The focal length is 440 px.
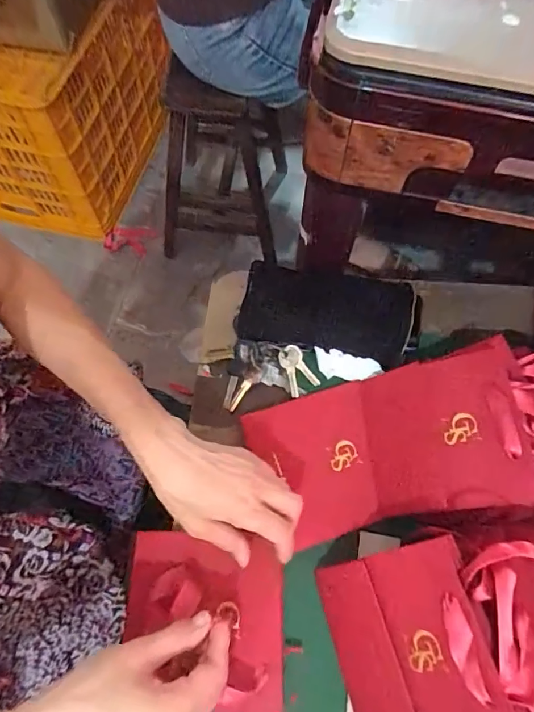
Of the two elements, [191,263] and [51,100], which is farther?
[191,263]

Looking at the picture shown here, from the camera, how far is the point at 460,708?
0.996 feet

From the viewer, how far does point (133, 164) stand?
48.50 inches

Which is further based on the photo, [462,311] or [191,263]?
[191,263]

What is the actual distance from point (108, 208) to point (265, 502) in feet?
3.43

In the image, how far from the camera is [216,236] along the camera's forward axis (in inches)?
42.46

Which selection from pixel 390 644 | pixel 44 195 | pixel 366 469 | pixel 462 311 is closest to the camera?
pixel 390 644

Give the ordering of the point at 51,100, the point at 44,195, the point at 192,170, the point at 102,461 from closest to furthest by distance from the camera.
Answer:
the point at 102,461 < the point at 51,100 < the point at 44,195 < the point at 192,170

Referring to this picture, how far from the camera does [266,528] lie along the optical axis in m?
0.35

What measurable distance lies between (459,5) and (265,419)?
385mm

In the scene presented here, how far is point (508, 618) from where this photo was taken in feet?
1.00

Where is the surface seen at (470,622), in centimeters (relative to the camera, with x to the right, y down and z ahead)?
(14.1, 18.5, 30.6)

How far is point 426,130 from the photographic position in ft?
1.14

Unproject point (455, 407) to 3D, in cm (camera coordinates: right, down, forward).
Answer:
(17.8, 4.9, 41.6)

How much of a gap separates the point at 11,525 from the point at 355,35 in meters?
0.50

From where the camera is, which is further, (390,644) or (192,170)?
(192,170)

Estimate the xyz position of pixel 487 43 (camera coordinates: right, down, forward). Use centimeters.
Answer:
(16.0, -22.7, 31.6)

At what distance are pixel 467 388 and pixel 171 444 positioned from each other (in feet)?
0.91

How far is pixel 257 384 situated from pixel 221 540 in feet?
0.58

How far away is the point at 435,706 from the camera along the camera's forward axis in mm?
316

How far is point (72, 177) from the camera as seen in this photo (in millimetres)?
1005

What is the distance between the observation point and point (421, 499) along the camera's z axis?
405mm

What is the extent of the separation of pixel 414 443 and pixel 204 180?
1.10 m
